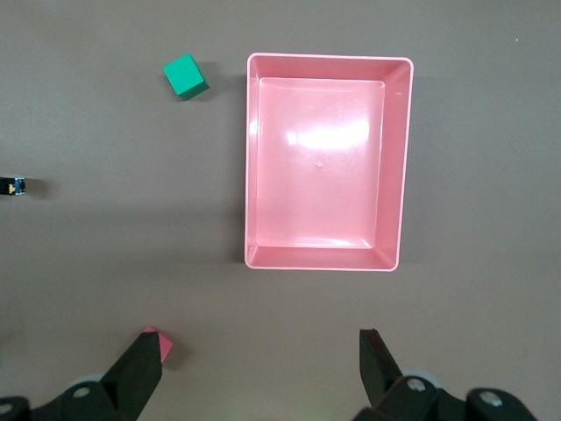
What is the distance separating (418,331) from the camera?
656mm

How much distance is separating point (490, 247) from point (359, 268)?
0.280 meters

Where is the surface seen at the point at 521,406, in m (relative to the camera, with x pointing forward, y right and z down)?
(0.093, 0.066, 0.054)

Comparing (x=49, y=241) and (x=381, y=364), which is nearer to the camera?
(x=381, y=364)

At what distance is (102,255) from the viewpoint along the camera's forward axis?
0.629 metres

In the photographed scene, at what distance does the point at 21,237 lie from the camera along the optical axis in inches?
24.49

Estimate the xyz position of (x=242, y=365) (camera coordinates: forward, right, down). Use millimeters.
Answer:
(667, -79, 303)

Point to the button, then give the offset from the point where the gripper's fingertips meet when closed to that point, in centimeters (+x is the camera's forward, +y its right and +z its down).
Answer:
[13, 186], offset (41.1, -44.9, -10.3)

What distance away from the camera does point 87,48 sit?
0.572 m

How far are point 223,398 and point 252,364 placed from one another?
0.097m

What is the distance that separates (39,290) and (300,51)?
2.143 feet

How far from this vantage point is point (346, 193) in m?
0.615

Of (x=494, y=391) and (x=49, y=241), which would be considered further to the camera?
(x=49, y=241)

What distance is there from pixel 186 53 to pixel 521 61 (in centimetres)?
57.6

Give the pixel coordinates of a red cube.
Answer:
(164, 345)

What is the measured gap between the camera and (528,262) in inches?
24.99

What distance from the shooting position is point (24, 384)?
670 mm

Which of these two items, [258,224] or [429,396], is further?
[258,224]

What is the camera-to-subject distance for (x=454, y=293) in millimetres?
644
